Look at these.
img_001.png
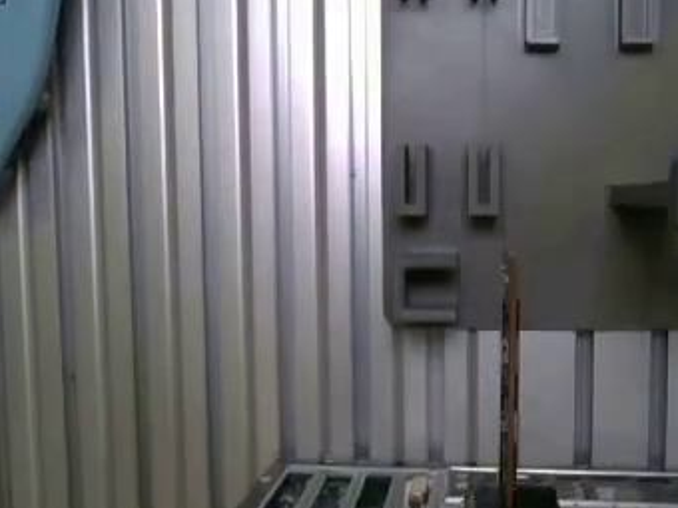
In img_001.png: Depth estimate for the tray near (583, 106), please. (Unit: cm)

38.7

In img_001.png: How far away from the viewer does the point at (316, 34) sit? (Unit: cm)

41.6

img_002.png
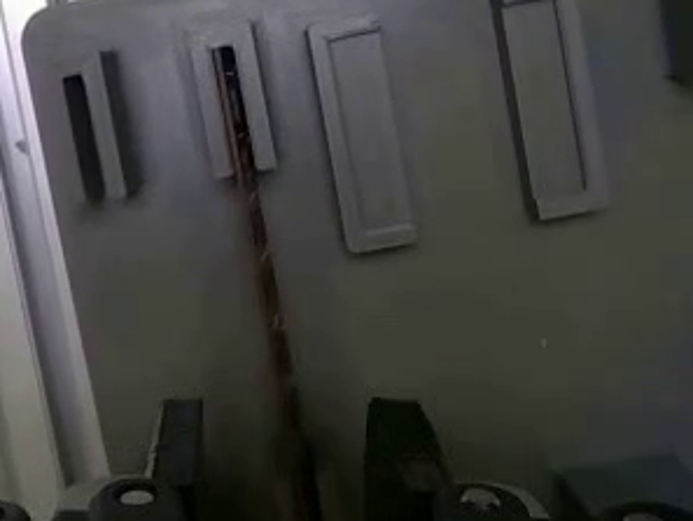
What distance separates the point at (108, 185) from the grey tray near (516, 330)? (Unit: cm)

11.1

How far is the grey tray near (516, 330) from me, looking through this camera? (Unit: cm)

25.0

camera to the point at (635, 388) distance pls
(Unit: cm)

25.6

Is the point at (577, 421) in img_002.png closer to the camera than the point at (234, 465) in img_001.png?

yes

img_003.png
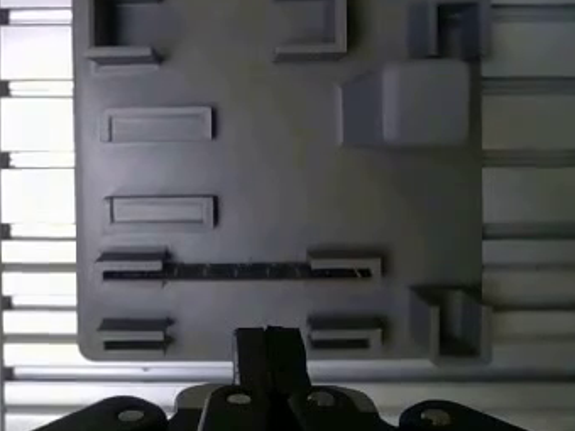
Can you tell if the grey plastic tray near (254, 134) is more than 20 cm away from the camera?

yes

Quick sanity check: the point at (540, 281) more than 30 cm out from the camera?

yes

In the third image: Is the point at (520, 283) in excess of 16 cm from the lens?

yes

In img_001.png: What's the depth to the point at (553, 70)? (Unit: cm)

38.9

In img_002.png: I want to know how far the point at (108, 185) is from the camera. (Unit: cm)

21.2

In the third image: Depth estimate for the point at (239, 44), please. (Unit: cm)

34.8

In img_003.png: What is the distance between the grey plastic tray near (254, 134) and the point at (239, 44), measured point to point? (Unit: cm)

4.8

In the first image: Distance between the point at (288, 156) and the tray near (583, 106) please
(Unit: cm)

15.5

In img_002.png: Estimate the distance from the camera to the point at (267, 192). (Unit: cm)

23.6

